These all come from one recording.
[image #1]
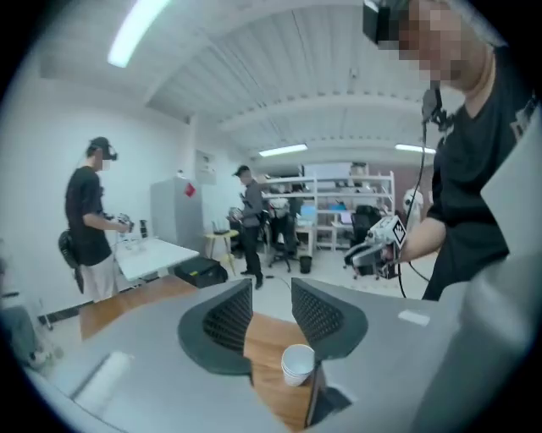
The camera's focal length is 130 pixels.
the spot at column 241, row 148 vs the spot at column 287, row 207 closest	The spot at column 287, row 207.
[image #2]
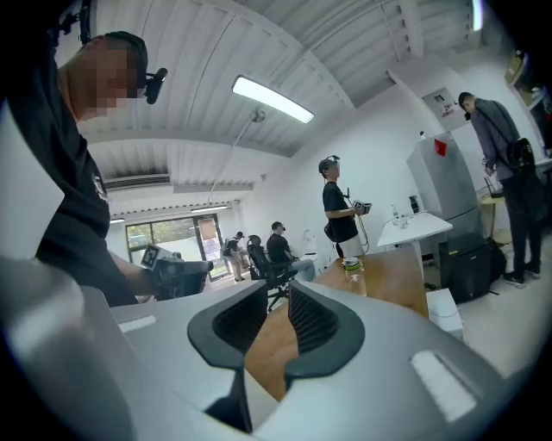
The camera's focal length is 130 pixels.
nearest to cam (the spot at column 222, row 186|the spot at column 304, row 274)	The spot at column 304, row 274.
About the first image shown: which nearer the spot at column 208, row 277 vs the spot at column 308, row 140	The spot at column 208, row 277.
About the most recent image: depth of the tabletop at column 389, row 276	0.47 m.
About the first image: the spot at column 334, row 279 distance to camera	1.82 m.
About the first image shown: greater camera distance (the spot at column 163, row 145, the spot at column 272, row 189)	The spot at column 272, row 189.
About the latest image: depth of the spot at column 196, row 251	4.30 m.
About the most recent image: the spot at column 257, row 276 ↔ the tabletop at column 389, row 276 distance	1.67 m.
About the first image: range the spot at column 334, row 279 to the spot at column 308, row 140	3.39 m.
